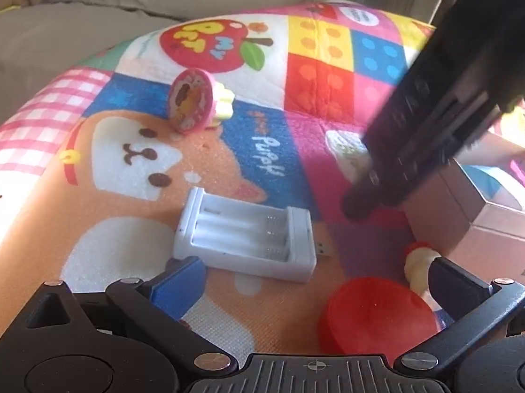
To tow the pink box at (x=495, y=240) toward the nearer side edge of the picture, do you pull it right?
yes
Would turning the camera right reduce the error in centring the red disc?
yes
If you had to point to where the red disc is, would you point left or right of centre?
right
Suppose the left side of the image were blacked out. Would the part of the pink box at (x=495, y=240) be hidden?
no
